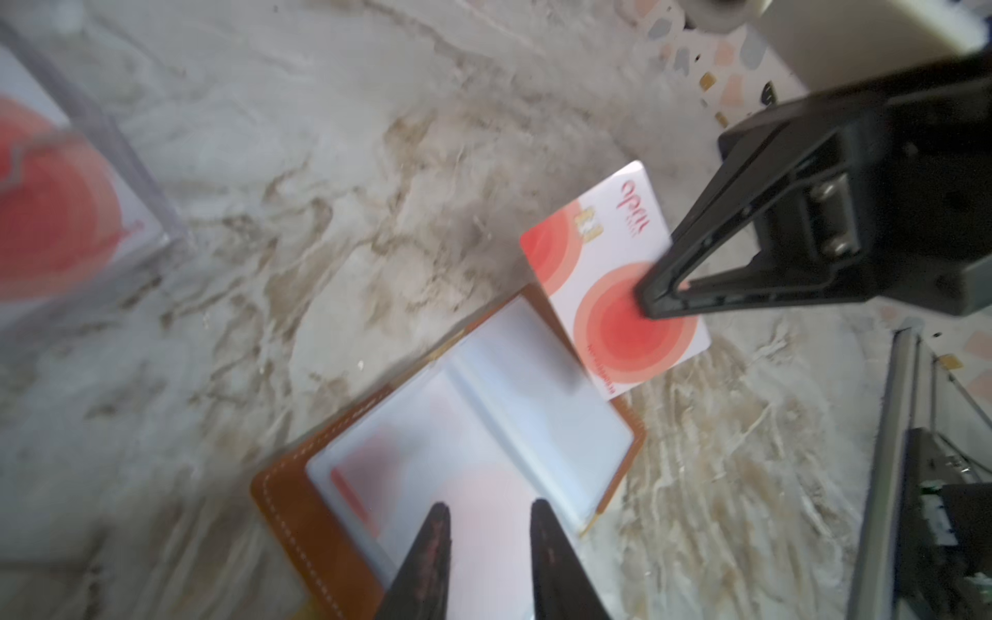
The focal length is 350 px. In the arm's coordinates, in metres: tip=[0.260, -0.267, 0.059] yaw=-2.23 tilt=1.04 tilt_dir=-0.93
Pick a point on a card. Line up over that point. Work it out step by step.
Card: at (594, 248)
Going straight down, the gripper lands at: (428, 533)
Offset right in the image ≈ 0.042 m
Offset up in the image ≈ 0.094 m
Image right, in the arm's axes = (cos(yaw), sin(yaw)) = (cos(-2.23), sin(-2.23)) = (-0.612, -0.790)
Image up, in the arm's axes = (-sin(yaw), cos(yaw)) = (0.790, -0.612)
Move = offset right × image right + offset up × image up = 0.042 × (-0.612, -0.790) + 0.094 × (0.790, -0.612) = (0.049, -0.091) m
Goal = tip + move = (0.260, -0.267) + (0.049, -0.091) = (0.309, -0.358) m
Distance to move = √(0.049² + (-0.091)²) = 0.103 m
Lined up before the move (within 0.02 m)? 0.103 ≥ 0.02, so no
